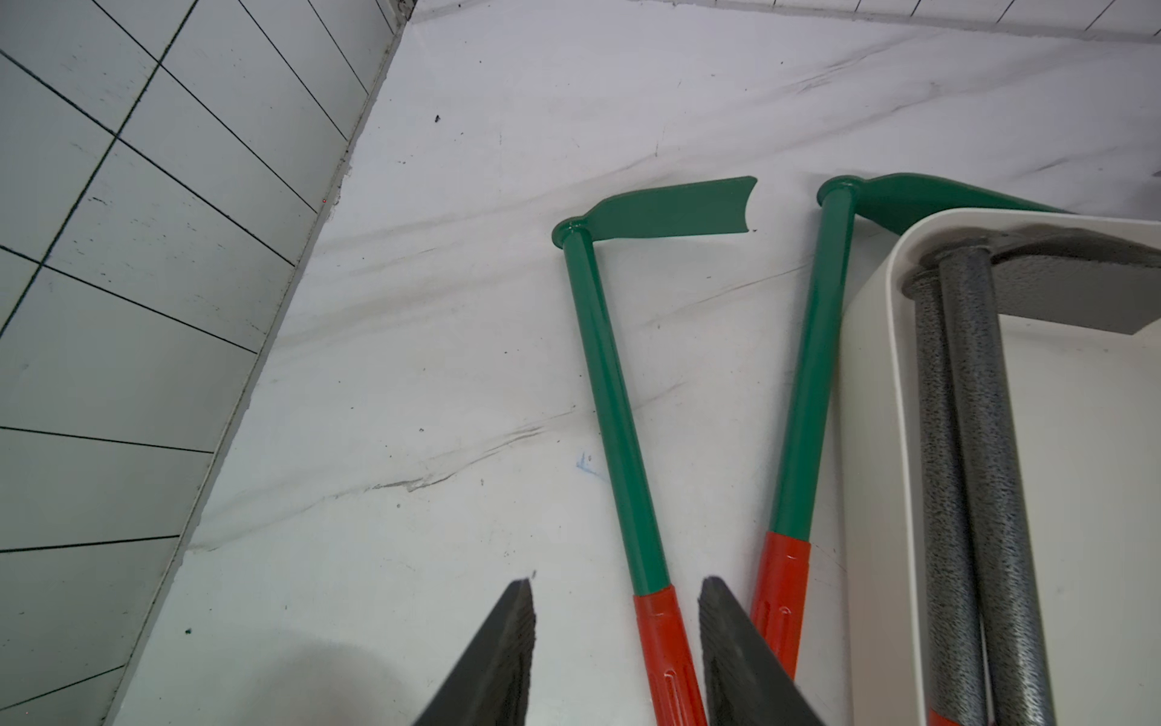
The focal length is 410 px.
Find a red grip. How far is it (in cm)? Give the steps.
Location: (671, 671)
Endpoints: (645, 665), (690, 654)
Span in pixels = √((690 − 645)² + (665 − 654)²) = 46 px
Actual span ≈ 2.4 cm
Depth = focal length × actual span ÷ span in pixels = 410 × 2.4 ÷ 46 = 21.4 cm
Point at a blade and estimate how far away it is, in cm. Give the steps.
Location: (703, 207)
Endpoints: (572, 218), (746, 204)
Span in pixels = √((746 − 572)² + (218 − 204)²) = 175 px
Actual span ≈ 11.7 cm
Depth = focal length × actual span ÷ span in pixels = 410 × 11.7 ÷ 175 = 27.4 cm
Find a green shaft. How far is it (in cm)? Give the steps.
Location: (610, 397)
Endpoints: (575, 227), (653, 592)
Span in pixels = √((653 − 575)² + (592 − 227)²) = 373 px
Actual span ≈ 22.1 cm
Depth = focal length × actual span ÷ span in pixels = 410 × 22.1 ÷ 373 = 24.3 cm
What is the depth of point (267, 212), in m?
0.326
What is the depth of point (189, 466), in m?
0.296
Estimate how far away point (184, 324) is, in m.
0.283
